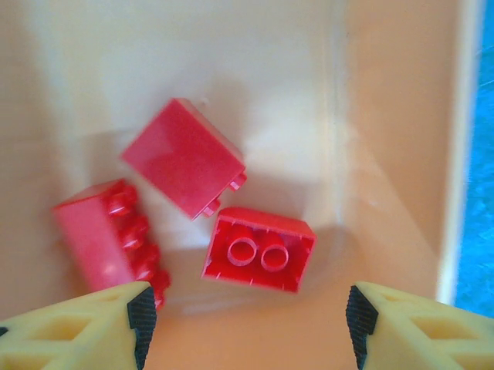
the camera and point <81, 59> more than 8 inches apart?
no
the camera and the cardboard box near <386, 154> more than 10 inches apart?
no
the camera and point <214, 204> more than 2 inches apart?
yes
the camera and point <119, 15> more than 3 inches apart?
yes
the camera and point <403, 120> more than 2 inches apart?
yes
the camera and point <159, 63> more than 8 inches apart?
no
